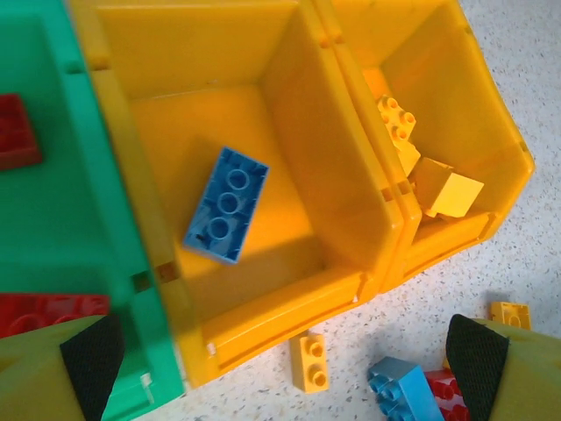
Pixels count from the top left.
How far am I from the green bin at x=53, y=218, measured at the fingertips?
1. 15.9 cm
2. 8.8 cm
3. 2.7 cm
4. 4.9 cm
1
